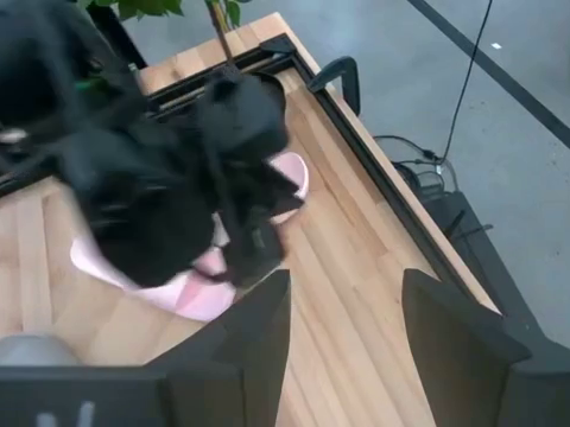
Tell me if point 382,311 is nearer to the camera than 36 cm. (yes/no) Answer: No
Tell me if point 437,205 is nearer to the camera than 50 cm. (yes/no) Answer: No
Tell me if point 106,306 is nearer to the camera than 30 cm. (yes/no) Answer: No
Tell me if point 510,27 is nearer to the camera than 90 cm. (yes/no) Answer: No
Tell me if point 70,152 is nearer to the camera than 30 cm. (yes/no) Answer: Yes
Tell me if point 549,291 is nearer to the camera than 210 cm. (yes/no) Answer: Yes
